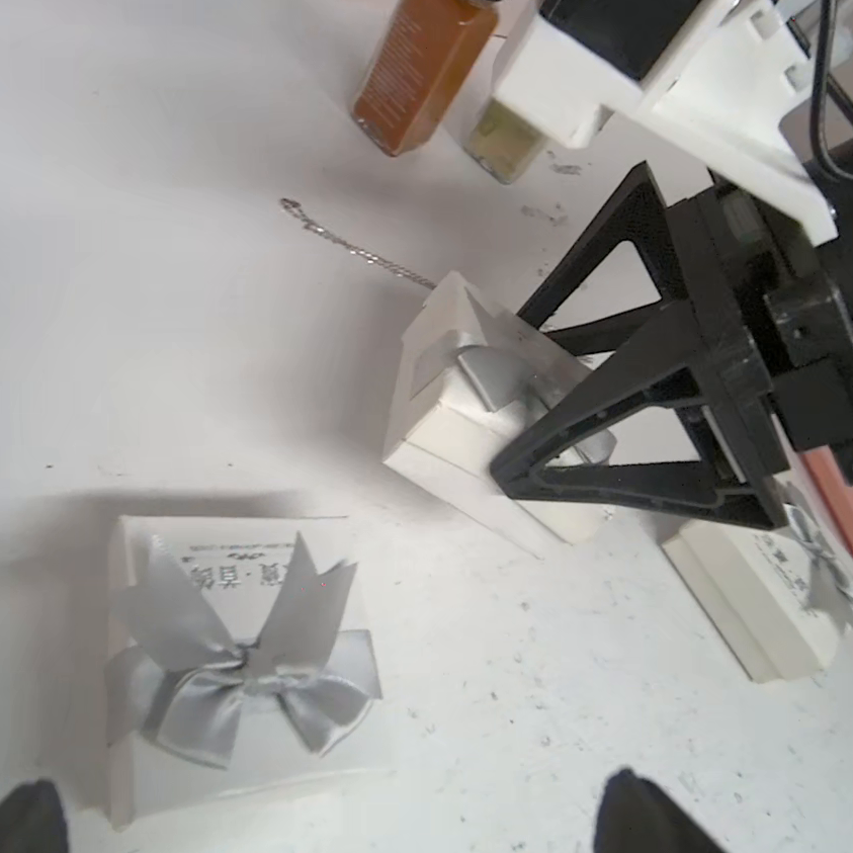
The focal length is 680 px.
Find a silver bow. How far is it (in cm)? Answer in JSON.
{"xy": [182, 680], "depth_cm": 17.7}
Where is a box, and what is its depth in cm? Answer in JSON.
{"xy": [236, 553], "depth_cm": 20.5}
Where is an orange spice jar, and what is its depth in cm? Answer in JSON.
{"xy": [445, 14], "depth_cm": 34.6}
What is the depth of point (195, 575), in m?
0.196
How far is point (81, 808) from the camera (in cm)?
19.0
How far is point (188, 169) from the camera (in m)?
0.334
